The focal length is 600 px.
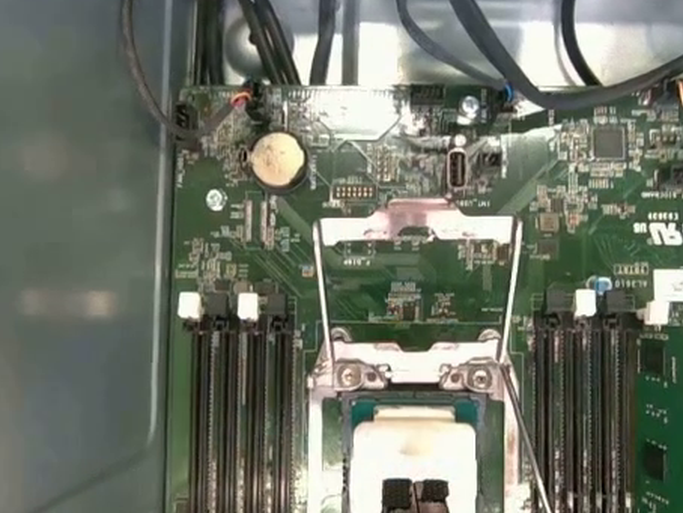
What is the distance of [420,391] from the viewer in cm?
21.0

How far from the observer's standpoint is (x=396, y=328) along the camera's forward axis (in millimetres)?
217

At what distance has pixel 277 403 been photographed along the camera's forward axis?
0.216 metres

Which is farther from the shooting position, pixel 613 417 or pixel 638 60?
pixel 638 60

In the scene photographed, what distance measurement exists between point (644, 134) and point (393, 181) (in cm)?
9.5

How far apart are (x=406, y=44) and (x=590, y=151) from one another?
0.084 meters

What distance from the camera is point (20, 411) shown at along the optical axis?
14.1 centimetres

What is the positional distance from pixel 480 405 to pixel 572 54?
0.137 meters

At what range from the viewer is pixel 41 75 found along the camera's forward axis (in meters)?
0.147

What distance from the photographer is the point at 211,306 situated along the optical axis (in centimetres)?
20.7

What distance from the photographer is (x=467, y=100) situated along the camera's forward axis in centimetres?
22.1

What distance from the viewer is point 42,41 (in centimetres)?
14.7

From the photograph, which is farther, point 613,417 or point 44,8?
point 613,417

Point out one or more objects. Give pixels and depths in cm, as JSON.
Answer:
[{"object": "green motherboard", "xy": [596, 206], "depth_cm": 21.5}, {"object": "cpu cover", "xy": [415, 224], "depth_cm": 21.9}, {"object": "thin locking lever", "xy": [533, 453], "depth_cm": 20.6}]

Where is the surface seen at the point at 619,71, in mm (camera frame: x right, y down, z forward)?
(110, -74, 231)

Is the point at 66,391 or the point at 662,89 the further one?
the point at 662,89

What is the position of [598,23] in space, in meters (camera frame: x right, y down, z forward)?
(0.103, -0.094, 0.234)

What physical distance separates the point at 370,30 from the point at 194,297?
12.7cm
